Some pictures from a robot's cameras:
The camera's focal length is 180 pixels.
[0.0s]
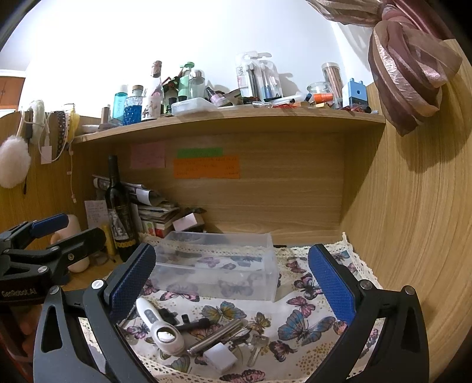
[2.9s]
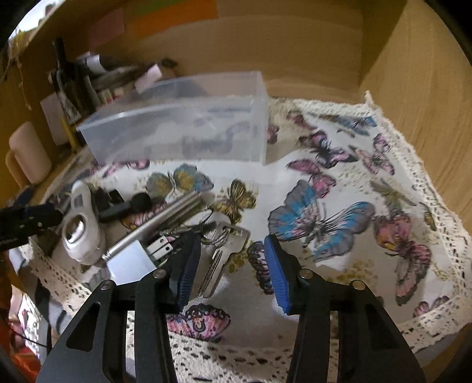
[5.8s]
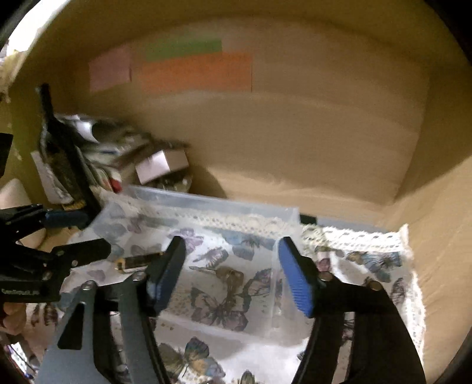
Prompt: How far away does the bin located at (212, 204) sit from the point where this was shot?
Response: about 24.8 centimetres

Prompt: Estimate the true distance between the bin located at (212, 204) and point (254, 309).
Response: about 14.9 centimetres

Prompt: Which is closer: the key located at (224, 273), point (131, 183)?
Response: the key located at (224, 273)

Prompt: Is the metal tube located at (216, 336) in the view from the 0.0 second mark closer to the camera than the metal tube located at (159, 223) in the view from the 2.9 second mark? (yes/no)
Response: no

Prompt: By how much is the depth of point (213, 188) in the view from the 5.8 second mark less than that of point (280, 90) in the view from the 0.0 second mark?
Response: 5.6 centimetres

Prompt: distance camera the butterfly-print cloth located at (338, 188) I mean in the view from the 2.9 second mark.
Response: about 16.3 centimetres

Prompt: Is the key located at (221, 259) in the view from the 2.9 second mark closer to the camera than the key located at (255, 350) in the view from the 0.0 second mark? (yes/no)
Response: yes

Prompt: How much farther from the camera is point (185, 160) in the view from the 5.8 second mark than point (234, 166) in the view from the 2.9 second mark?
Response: 13.9 centimetres

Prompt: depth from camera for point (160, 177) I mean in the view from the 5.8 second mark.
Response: about 30.7 centimetres

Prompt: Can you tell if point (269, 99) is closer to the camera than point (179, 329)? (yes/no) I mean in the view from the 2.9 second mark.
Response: no

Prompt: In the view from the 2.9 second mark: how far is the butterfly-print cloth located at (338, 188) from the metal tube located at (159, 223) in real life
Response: about 17.5 centimetres

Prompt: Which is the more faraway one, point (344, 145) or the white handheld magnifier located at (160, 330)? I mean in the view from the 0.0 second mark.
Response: point (344, 145)

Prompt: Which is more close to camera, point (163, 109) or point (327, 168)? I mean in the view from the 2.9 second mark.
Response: point (163, 109)

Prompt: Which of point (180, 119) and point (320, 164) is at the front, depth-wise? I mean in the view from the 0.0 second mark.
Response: point (180, 119)

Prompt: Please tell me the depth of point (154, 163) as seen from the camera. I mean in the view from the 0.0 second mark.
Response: about 55.9 centimetres

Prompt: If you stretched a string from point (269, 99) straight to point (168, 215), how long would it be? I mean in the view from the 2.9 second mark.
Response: about 29.9 centimetres

